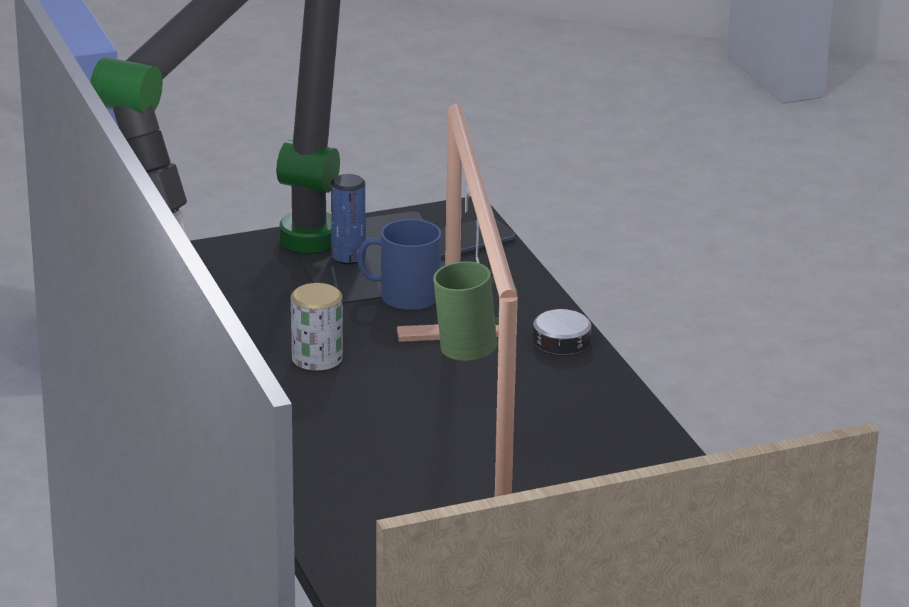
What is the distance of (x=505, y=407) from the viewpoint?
3.343 m

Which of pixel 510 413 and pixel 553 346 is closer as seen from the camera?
pixel 510 413

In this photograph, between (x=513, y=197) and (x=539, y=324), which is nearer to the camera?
(x=539, y=324)

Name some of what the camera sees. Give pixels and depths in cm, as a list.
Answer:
- can (347, 217): 407.6 cm

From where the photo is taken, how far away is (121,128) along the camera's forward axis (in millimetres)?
3704

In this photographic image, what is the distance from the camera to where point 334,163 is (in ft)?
13.504

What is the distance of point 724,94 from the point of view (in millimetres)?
6781

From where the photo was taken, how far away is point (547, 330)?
3.878 metres

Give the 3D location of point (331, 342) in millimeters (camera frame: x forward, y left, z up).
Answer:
(3816, 177, -57)

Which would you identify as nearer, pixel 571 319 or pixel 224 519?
pixel 224 519

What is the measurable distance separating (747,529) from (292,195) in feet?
3.967

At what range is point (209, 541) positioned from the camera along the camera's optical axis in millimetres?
3257

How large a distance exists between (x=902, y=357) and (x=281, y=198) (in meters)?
1.528

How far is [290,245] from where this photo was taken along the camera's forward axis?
4.146 metres

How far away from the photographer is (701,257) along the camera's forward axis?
19.674ft

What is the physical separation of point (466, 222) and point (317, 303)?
0.509 m

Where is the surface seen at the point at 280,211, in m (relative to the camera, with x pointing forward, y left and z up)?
(6.168, 0.405, 0.214)

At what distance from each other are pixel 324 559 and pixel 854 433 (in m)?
0.711
